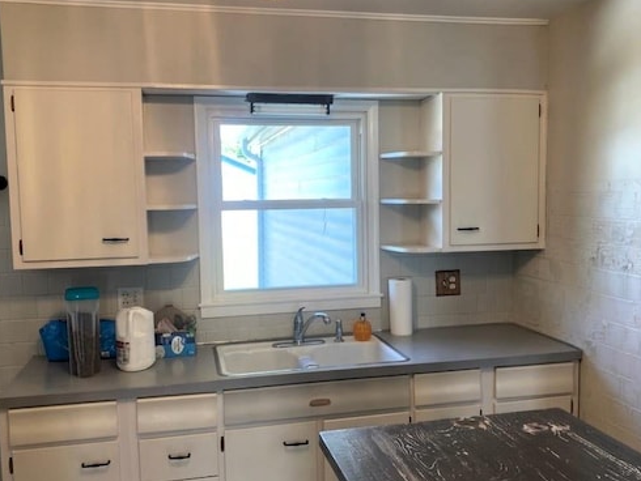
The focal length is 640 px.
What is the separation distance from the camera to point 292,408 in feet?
8.49

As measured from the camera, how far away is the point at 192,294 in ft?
10.0

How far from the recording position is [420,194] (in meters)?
3.26

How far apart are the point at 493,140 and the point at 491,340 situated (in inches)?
37.3

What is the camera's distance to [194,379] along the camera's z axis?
2.52 meters

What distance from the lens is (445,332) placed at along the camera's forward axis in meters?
3.23

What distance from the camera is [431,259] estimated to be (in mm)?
3331

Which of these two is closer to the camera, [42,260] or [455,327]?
[42,260]

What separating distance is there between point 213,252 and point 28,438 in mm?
1129

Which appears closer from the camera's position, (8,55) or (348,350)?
(8,55)

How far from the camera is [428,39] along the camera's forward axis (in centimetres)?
296

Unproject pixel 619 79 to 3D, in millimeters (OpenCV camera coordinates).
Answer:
(1197, -646, 2583)

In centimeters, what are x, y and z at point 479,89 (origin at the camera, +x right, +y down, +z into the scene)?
(74, -70, 301)

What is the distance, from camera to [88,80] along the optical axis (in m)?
2.64

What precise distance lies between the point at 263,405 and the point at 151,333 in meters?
0.57

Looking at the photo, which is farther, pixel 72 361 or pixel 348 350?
pixel 348 350

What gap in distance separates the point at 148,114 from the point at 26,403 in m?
1.34

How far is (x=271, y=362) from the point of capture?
9.94 ft

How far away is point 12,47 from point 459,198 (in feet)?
6.55

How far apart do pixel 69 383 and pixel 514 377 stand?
185 cm

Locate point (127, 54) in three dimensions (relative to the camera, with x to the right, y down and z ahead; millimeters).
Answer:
(-790, -762, 2675)
